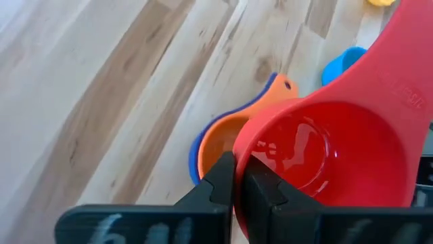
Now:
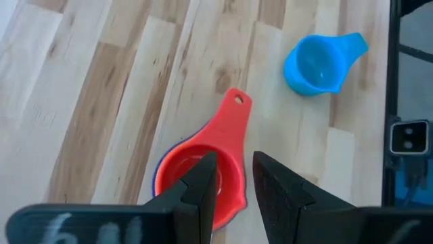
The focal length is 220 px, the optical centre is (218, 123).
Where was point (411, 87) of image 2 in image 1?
out of view
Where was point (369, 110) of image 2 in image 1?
hidden
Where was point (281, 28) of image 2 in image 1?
[324, 37]
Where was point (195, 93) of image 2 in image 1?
[234, 74]
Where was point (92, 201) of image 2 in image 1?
[104, 156]
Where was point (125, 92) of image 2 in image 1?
[166, 53]
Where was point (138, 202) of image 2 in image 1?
[153, 170]
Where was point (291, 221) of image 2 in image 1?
on the gripper
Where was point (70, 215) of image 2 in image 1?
on the gripper
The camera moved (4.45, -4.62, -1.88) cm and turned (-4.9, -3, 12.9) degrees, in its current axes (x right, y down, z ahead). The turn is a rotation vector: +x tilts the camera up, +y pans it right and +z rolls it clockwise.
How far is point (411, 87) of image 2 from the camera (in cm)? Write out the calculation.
In image 1: out of view, so can't triangulate
Estimated depth ≈ 34.7 cm
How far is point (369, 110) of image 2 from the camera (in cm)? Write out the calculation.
In image 1: hidden, so can't triangulate
Estimated depth ≈ 32.1 cm
